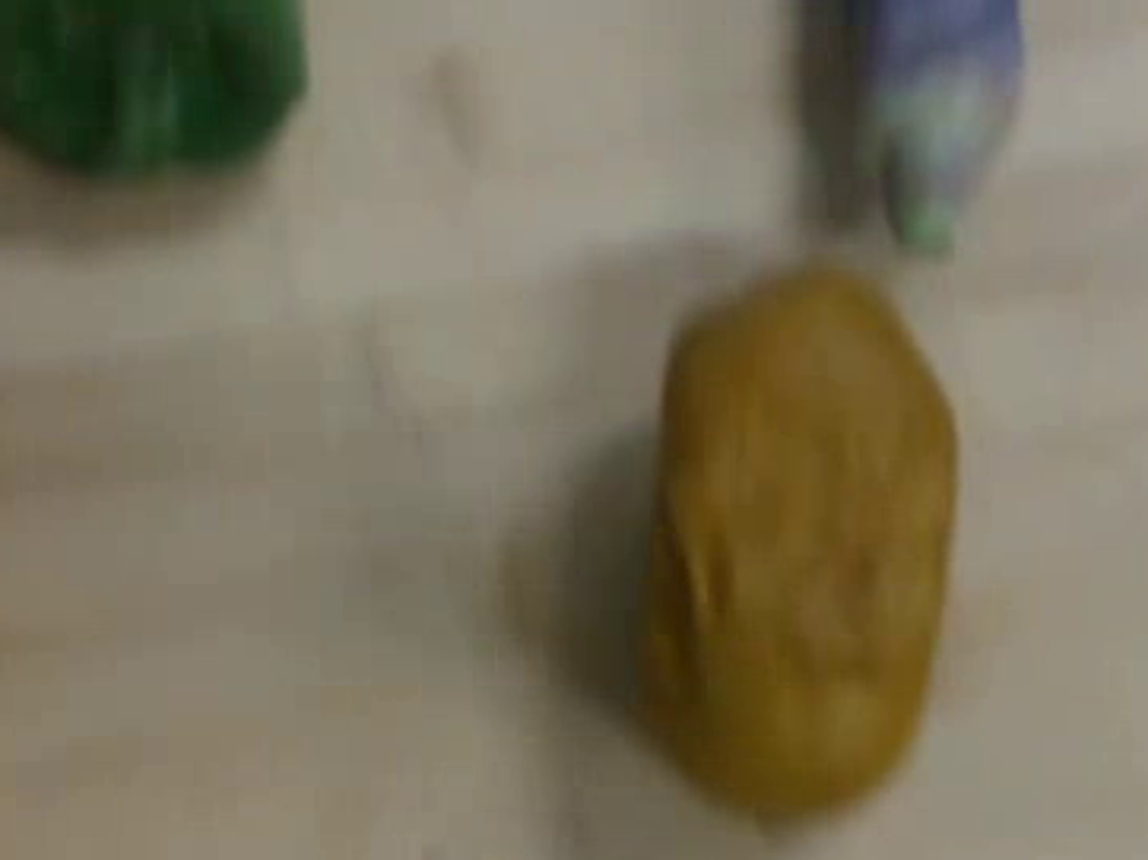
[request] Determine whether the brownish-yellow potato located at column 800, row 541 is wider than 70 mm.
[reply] nope
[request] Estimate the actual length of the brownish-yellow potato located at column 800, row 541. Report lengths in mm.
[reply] about 94 mm
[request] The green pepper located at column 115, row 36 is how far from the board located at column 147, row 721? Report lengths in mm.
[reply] about 123 mm
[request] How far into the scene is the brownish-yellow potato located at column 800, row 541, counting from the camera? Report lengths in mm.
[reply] about 307 mm
